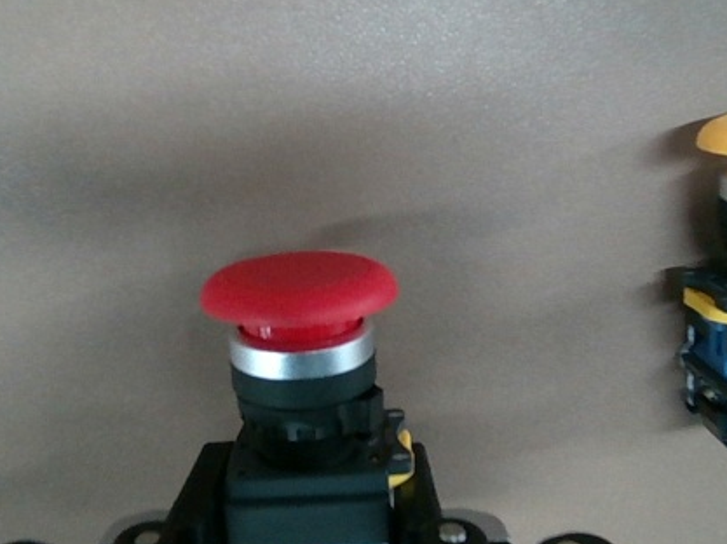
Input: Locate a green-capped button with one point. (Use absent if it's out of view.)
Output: absent
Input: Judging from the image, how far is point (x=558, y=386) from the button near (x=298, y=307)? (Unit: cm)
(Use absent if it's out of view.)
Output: 8 centimeters.
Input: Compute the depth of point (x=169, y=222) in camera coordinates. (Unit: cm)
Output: 16 centimeters.
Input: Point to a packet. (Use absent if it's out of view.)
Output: absent
